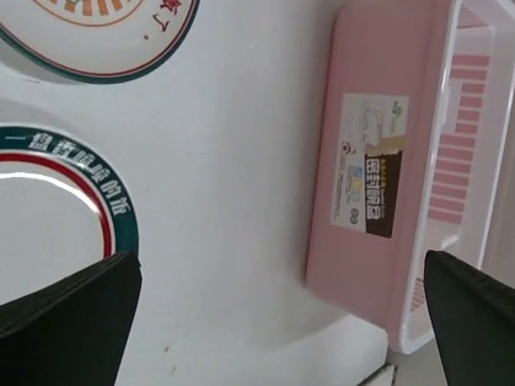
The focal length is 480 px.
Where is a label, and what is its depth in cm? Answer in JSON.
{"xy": [371, 143], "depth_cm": 51.9}
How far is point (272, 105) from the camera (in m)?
0.487
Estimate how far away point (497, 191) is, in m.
0.859
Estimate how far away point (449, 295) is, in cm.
12.6
